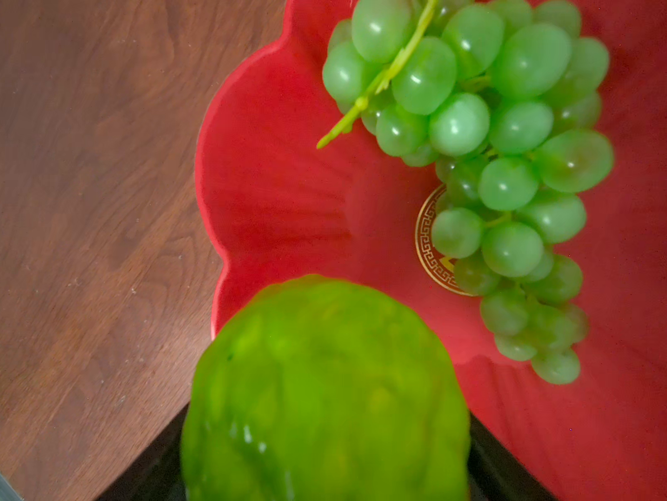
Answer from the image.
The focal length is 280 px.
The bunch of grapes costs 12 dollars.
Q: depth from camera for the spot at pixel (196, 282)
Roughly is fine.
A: Estimated at 18 cm.
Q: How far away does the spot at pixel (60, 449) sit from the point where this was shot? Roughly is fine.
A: The spot at pixel (60, 449) sits about 21 cm away.
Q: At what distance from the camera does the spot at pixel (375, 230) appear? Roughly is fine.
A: 16 cm or so.
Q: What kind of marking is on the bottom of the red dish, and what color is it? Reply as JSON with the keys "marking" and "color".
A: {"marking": "round emblem with a geometric border", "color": "gold"}
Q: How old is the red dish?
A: I can't tell the dish's age from a photo.
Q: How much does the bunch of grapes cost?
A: 12 dollars
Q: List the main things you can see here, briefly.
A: Green grapes, a red dish, a bumpy green object, a wooden surface, dark gripper parts
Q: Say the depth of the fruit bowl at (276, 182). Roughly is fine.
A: About 13 cm from the camera.
